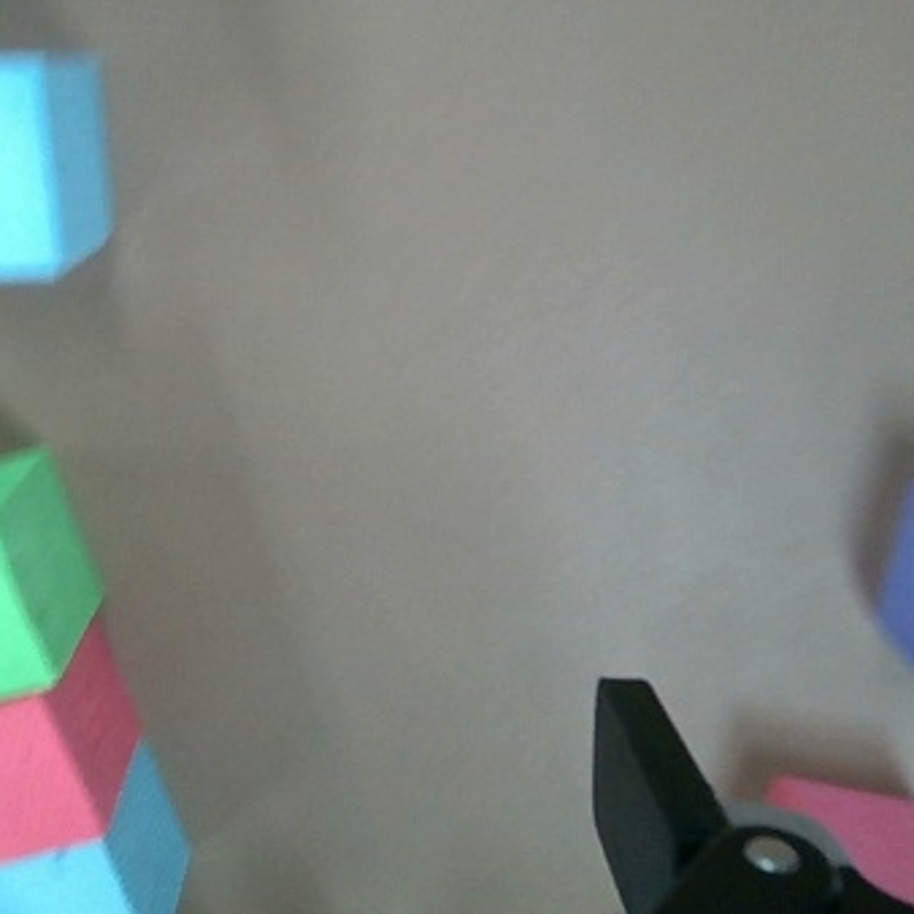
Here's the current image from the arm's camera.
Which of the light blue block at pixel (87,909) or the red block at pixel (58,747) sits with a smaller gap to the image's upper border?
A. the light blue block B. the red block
B
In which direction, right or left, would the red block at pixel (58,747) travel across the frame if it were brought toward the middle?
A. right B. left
A
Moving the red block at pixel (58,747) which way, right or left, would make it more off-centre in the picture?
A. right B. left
B
